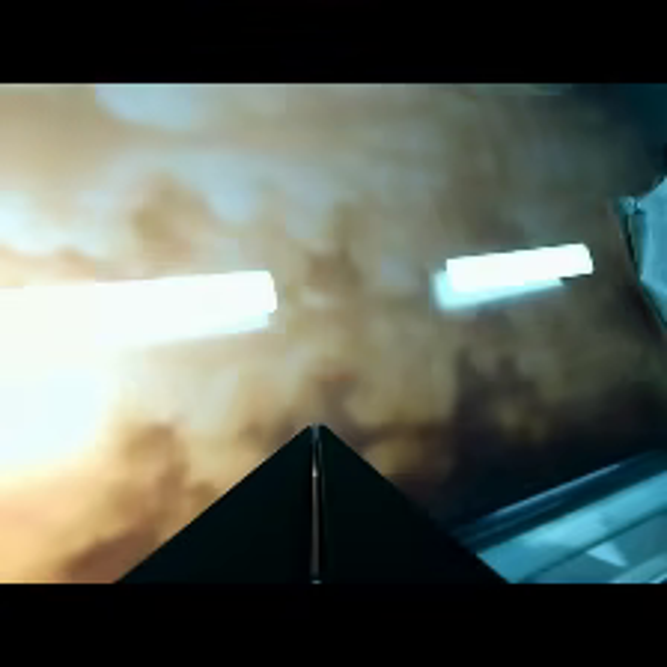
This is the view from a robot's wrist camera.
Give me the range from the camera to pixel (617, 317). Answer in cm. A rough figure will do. 80
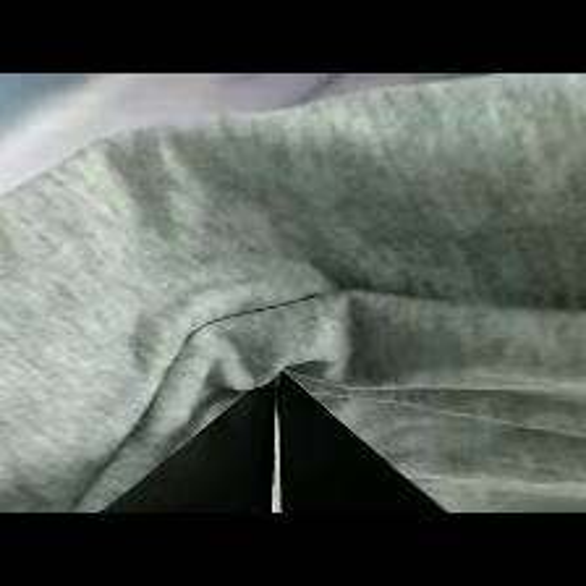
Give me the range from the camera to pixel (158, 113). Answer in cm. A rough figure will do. 14
